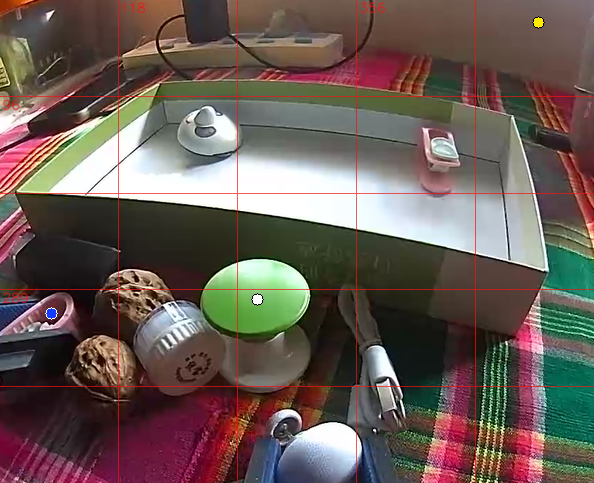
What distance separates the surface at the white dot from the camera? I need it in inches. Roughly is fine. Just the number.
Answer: 5
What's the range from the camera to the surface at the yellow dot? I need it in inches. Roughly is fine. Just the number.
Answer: 16
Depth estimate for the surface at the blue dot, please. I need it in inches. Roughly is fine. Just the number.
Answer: 6
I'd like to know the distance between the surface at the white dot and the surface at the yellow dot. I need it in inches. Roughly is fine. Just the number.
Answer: 20
